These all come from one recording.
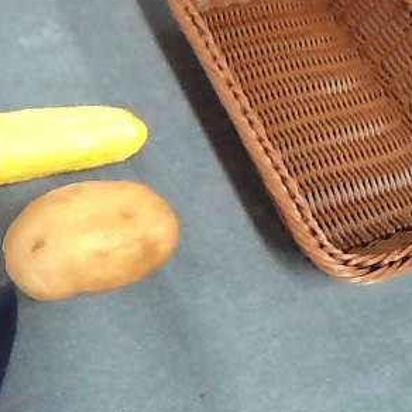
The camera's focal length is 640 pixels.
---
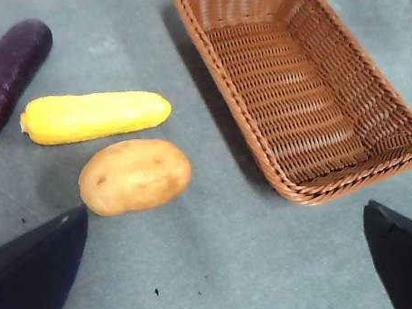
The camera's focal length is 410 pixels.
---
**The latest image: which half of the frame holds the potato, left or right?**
left

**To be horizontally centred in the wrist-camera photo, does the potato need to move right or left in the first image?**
right

